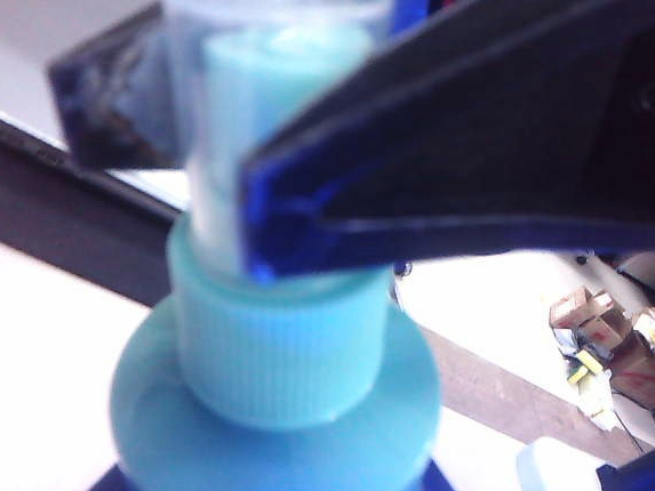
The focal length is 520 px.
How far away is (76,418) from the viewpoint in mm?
189

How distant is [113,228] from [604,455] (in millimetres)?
376

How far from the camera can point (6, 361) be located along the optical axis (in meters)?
0.19

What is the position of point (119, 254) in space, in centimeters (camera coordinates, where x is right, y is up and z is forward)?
(-9.7, -0.4, 24.3)

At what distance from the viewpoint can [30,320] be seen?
0.659 feet

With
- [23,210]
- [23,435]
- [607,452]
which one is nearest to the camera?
[23,435]

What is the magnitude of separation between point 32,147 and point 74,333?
0.321 ft

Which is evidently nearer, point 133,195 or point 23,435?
point 23,435

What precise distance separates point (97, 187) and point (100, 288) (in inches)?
2.32

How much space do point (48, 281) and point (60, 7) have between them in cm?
18.2

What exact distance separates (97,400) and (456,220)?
0.19 meters

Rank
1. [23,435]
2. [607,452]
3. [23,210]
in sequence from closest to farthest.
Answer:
[23,435], [23,210], [607,452]

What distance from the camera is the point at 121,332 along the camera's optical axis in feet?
0.72

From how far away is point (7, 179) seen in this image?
231 millimetres

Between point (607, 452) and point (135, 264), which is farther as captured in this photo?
point (607, 452)

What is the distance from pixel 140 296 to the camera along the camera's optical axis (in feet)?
0.78

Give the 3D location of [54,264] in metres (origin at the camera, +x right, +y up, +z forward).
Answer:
(-0.115, -0.008, 0.221)

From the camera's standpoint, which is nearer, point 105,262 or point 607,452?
point 105,262

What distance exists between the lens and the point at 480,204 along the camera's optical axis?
52 mm

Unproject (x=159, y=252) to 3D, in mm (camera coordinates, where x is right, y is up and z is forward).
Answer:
(-83, -4, 258)

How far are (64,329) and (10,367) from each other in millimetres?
24

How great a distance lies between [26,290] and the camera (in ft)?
0.68

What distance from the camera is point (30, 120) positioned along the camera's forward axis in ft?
0.80
